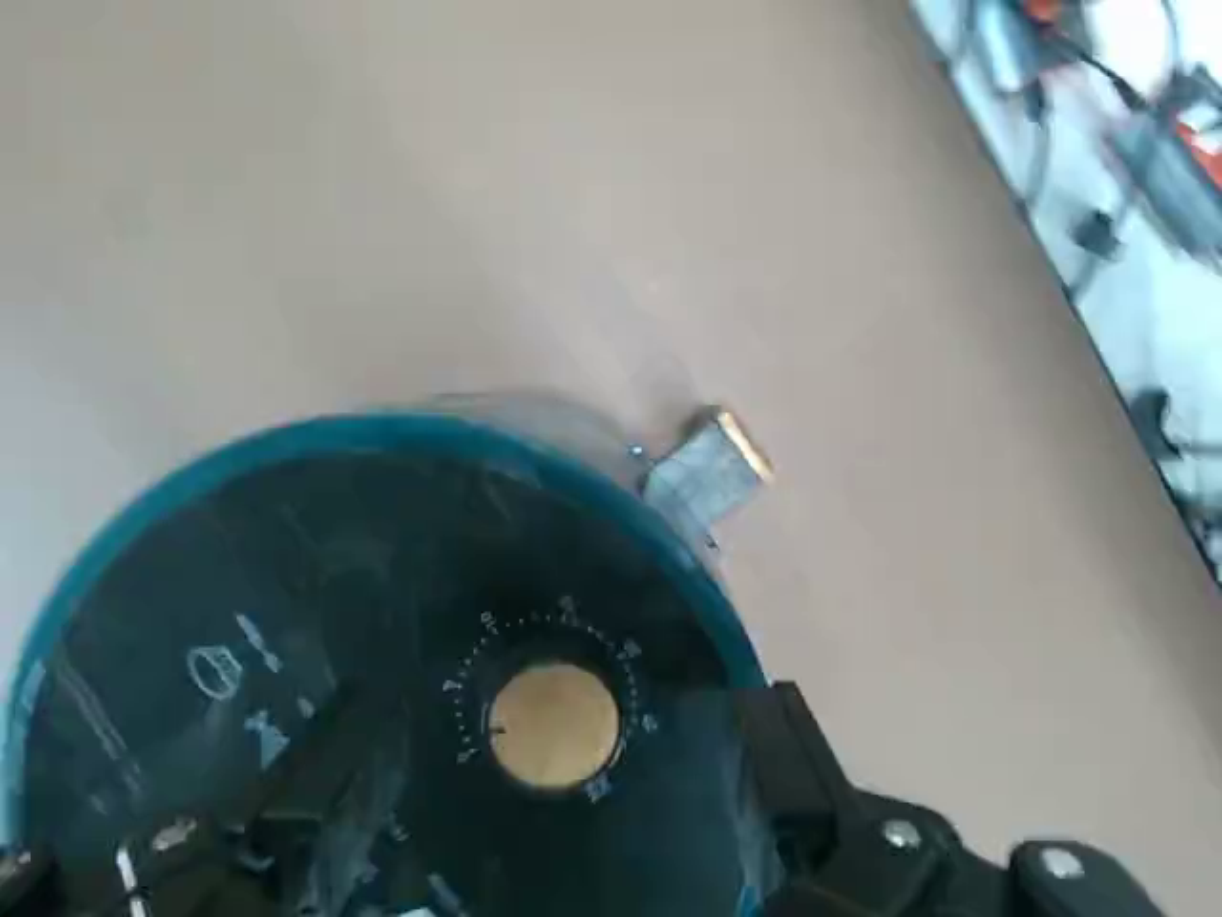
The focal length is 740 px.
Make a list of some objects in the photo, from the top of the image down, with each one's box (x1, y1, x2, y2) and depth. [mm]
1. black cable: [1067, 0, 1182, 304]; 460 mm
2. black cable: [1041, 27, 1146, 111]; 445 mm
3. black cable: [1022, 76, 1052, 216]; 447 mm

